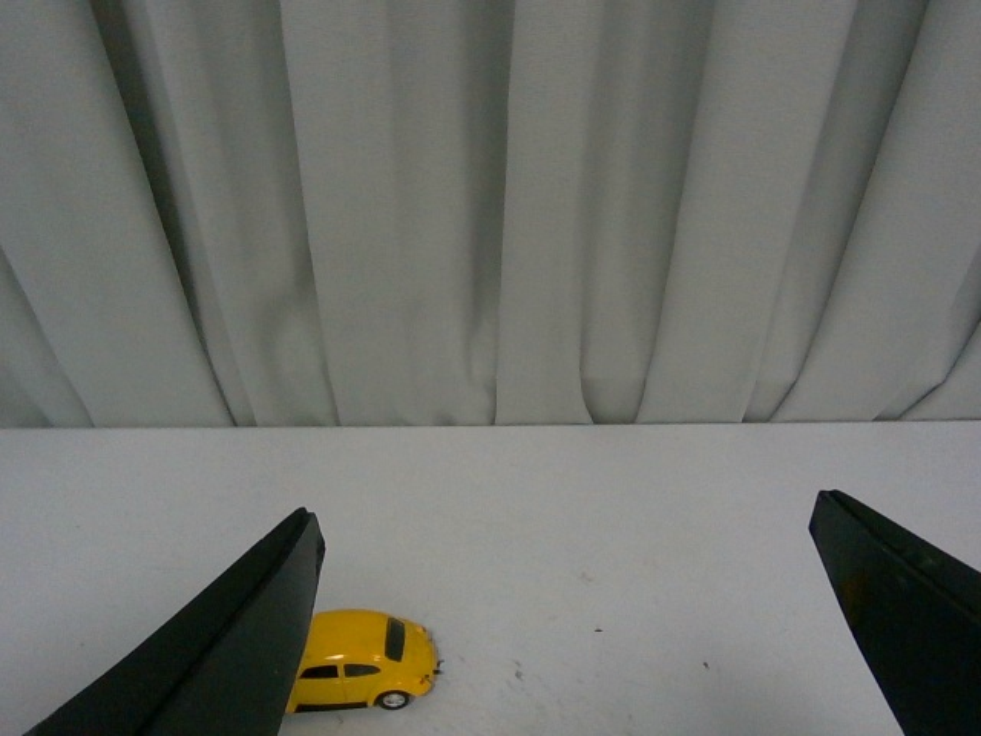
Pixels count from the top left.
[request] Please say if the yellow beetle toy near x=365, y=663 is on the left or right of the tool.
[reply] left
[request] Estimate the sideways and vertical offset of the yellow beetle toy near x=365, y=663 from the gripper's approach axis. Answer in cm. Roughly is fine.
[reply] Shift 8 cm to the left and 23 cm down.
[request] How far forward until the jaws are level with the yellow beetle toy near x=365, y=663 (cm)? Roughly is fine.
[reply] Roughly 13 cm ahead of the tips.
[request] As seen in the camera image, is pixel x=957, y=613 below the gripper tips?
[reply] Yes.
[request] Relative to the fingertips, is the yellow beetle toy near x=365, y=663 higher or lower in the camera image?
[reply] The yellow beetle toy near x=365, y=663 is lower in the camera image.
